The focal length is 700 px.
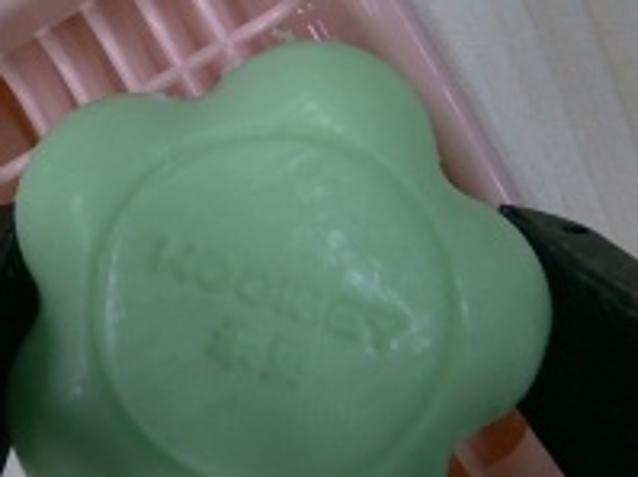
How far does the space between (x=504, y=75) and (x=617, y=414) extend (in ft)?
0.265

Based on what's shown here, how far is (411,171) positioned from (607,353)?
0.029 metres

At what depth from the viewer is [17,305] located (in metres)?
0.076

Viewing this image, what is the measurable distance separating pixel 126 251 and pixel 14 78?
60mm

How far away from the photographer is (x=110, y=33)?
11.3cm

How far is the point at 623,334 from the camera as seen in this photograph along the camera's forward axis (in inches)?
3.07

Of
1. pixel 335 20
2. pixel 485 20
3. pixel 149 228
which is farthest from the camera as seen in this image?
pixel 485 20

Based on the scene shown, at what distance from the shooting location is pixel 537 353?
0.082 m

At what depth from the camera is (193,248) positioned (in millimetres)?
70

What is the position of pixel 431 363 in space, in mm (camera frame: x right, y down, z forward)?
(11, 12, 73)

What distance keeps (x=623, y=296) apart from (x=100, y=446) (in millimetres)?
57

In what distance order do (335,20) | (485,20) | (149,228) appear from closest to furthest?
(149,228), (335,20), (485,20)

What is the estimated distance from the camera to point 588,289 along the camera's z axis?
83mm

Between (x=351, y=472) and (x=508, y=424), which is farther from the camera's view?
(x=508, y=424)

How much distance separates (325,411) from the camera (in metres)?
0.071

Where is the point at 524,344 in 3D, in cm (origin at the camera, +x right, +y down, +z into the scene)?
(2.1, 1.1, 7.9)

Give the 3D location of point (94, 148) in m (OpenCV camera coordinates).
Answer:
(-0.024, -0.009, 0.071)

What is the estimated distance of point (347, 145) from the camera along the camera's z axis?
7.2 cm

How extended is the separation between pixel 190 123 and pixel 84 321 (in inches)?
0.93

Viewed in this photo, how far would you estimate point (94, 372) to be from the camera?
2.73 inches

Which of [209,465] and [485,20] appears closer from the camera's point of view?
[209,465]

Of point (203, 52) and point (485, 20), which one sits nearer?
point (203, 52)
